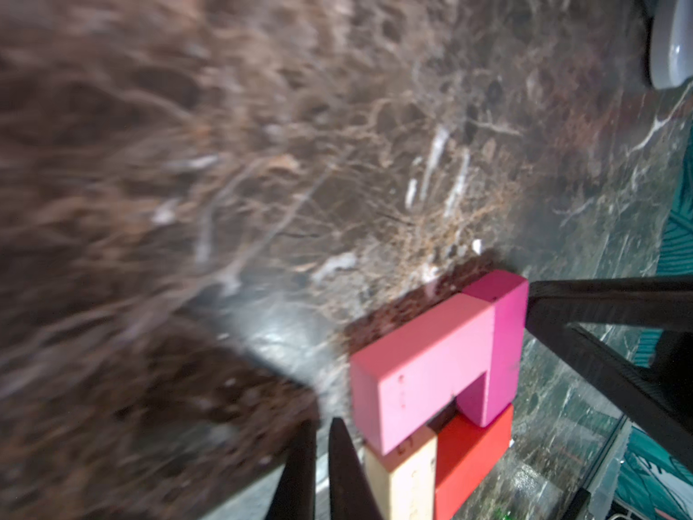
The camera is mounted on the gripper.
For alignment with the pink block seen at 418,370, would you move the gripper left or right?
Right, no doubt.
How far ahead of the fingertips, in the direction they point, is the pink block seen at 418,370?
Around 1cm to go.
